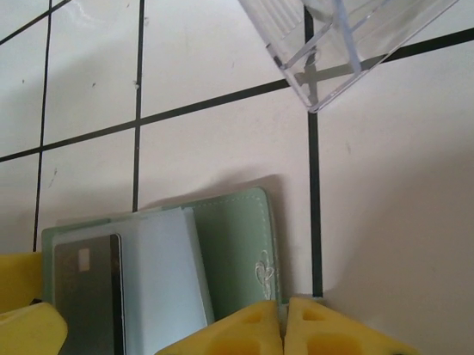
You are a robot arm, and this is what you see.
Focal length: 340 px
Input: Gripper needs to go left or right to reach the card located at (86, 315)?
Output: left
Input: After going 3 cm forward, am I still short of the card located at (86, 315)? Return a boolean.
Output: True
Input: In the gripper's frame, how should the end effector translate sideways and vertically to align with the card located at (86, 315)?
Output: Left: 9.5 cm / down: 5.4 cm
